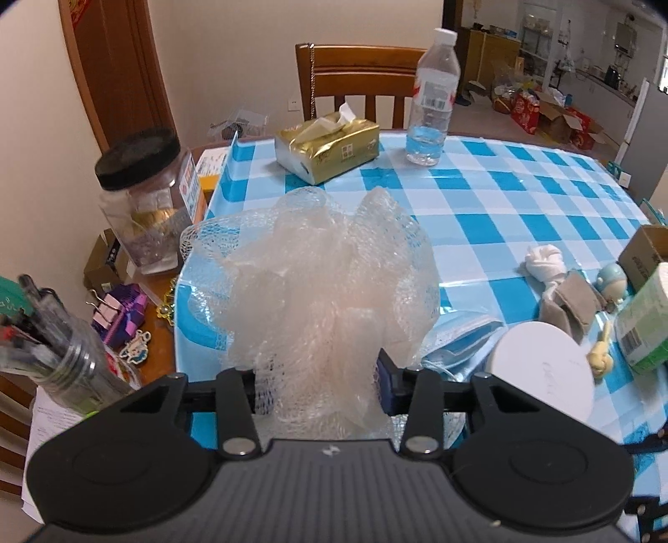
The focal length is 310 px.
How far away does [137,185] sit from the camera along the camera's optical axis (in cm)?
22.5

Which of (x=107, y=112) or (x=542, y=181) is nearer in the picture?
(x=542, y=181)

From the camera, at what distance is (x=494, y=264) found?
1.047ft

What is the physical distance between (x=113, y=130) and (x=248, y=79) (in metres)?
0.862

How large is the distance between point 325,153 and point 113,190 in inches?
10.29

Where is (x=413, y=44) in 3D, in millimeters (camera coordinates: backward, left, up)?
(-1439, -502, 1431)

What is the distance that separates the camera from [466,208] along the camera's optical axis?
0.380 m

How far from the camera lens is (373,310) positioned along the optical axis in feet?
0.431

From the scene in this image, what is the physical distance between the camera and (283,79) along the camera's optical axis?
1572 millimetres

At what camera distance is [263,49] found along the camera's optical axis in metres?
1.394

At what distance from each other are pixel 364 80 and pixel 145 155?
66.8cm

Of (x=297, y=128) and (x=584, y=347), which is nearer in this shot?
(x=584, y=347)

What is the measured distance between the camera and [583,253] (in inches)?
13.08

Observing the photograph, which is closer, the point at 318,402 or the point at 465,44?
the point at 318,402

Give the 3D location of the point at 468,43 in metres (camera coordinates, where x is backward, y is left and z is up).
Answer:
(-2.446, -1.515, 2.611)

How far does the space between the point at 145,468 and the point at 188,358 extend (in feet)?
0.608

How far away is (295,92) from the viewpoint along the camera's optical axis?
1651 mm

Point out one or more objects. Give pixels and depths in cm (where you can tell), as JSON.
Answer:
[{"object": "tissue pack", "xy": [329, 146], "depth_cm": 38.4}, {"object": "face mask", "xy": [459, 346], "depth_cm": 22.8}, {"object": "black-lidded jar", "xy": [141, 188], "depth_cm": 23.0}, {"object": "pale peach mesh bath pouf", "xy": [309, 272]}]
